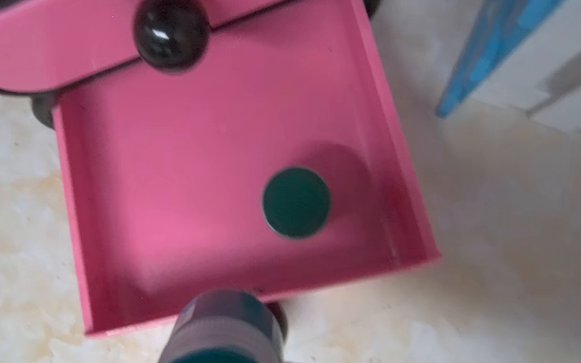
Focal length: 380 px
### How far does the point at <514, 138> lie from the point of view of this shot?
Approx. 23.1 cm

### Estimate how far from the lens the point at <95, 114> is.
Approx. 22.1 cm

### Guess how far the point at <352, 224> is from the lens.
Approx. 21.4 cm

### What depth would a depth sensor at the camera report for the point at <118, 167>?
Approx. 22.1 cm

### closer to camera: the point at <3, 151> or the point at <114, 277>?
The point at <114, 277>

